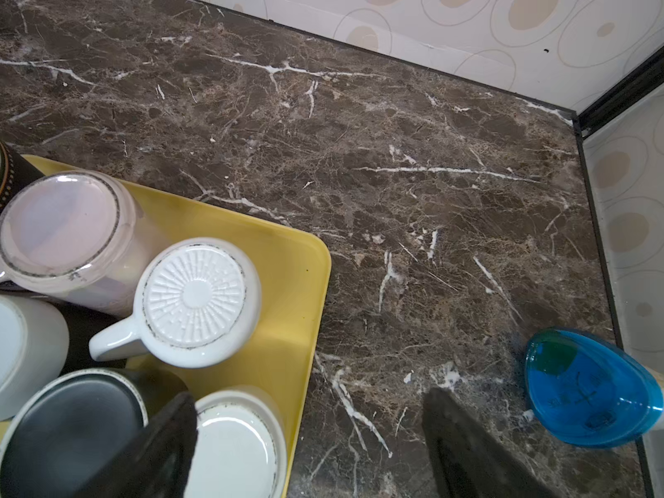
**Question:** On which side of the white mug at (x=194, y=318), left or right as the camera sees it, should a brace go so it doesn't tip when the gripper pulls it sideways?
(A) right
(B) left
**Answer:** (A) right

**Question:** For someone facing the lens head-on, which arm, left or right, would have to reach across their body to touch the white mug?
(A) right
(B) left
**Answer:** (B) left

